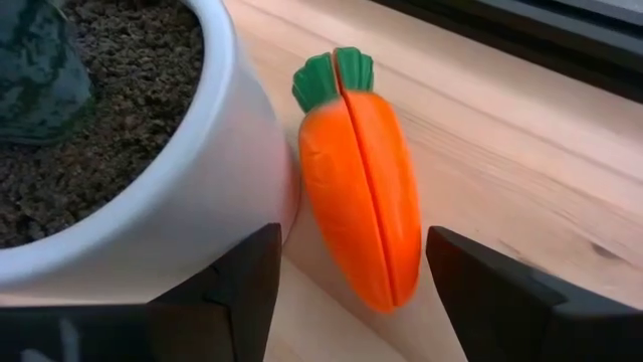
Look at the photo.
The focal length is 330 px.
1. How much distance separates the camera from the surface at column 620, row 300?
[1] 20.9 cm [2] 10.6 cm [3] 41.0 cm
2
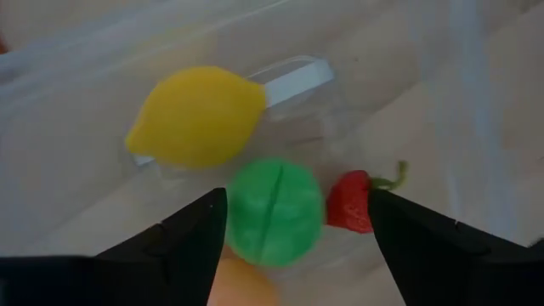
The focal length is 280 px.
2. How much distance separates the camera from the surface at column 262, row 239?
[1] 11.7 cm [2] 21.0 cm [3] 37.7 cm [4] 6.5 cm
1
